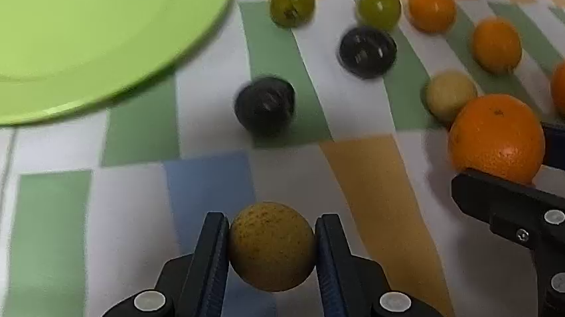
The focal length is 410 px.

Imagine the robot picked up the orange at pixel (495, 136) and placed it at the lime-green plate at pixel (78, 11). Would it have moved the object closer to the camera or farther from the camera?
farther
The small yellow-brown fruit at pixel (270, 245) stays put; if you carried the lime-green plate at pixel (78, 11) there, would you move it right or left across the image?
right
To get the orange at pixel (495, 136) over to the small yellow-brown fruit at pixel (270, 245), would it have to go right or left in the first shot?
left
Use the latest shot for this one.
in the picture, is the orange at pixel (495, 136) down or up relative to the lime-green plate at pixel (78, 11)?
down
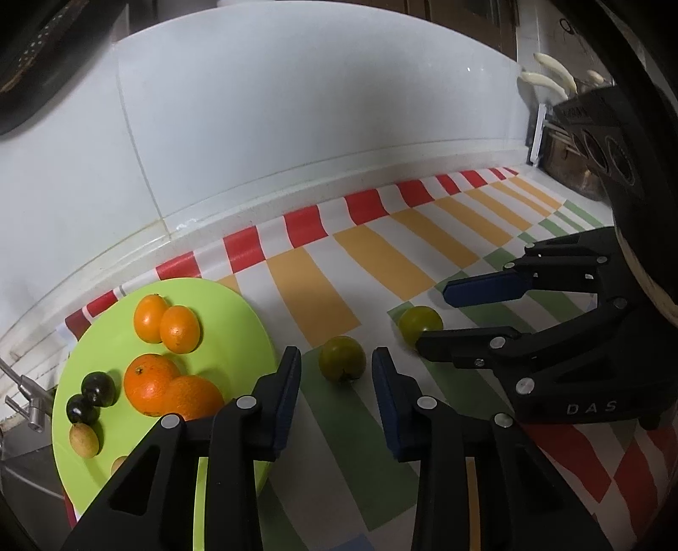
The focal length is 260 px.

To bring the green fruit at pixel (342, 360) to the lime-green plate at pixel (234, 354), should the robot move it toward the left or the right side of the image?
left
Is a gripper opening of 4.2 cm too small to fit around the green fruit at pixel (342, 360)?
no
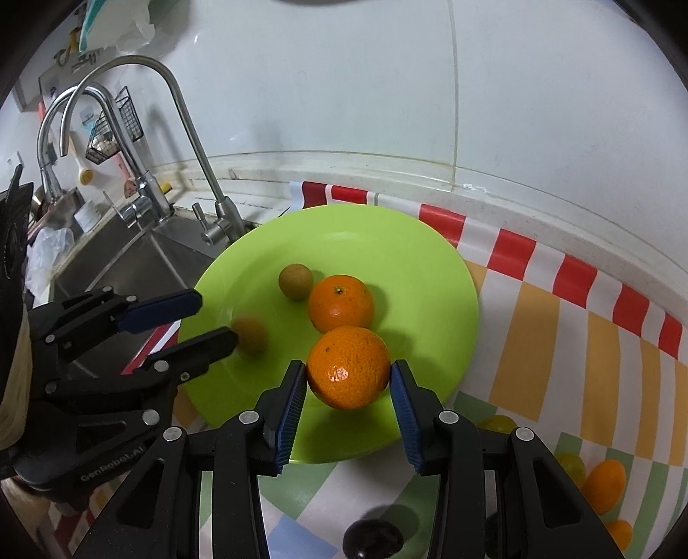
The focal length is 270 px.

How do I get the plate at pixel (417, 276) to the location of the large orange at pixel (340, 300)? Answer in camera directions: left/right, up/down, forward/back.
5.4 cm left, 1.6 cm down and 3.5 cm back
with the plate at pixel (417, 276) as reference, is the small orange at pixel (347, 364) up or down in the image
down
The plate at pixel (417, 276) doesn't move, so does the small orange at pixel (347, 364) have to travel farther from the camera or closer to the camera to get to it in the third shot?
farther
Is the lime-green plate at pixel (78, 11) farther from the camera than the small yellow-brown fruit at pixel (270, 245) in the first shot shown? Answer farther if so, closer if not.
farther
